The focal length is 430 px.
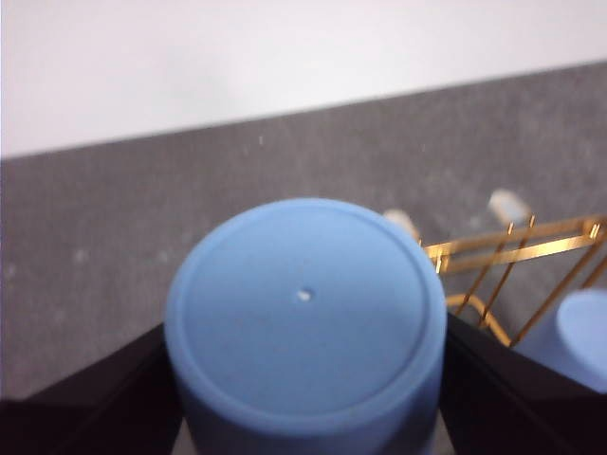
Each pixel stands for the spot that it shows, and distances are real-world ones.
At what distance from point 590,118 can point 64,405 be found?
2.479 ft

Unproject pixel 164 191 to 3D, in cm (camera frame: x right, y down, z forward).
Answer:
(-17.7, -4.5, 52.3)

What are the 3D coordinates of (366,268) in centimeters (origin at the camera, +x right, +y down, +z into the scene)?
(1.2, 0.9, 9.3)

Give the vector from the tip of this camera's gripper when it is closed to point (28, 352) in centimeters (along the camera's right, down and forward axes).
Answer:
(-24.4, 8.1, 24.2)

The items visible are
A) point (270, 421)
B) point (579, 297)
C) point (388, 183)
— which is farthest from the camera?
point (388, 183)

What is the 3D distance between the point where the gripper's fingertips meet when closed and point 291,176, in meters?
0.422

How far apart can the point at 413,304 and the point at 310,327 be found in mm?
21

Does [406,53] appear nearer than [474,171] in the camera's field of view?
No

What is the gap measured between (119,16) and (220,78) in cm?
13.1

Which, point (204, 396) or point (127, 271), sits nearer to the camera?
point (204, 396)

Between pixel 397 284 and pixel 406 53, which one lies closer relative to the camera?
pixel 397 284

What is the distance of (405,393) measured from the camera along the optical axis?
0.247 feet

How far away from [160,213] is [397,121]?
14.11 inches

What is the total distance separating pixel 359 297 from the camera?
8.8 centimetres

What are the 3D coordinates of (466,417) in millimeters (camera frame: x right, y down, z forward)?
(36, 44, 99)

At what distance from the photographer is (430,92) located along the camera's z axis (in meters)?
0.690

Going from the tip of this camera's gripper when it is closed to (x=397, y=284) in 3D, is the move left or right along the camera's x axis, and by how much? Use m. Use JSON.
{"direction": "right", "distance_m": 0.018}

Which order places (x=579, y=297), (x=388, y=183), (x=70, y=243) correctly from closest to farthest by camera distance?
(x=579, y=297) < (x=70, y=243) < (x=388, y=183)

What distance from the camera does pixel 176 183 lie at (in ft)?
1.748

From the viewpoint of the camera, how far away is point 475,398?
3.72 inches

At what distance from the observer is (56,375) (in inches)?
14.20

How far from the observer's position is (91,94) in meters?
0.526

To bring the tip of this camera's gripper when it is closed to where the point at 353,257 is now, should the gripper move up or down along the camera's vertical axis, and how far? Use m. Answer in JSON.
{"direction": "up", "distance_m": 0.020}

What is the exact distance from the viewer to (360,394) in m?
0.076

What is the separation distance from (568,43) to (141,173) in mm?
677

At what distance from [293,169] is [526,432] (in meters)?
0.494

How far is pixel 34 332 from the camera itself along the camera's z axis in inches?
15.32
